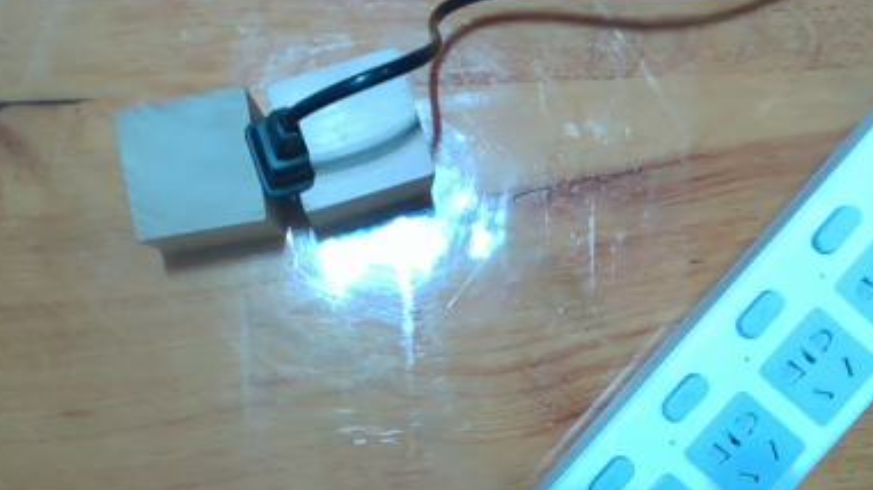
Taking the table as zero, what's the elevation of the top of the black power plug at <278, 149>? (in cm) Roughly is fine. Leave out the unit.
7

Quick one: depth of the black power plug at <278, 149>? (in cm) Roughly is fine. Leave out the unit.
36

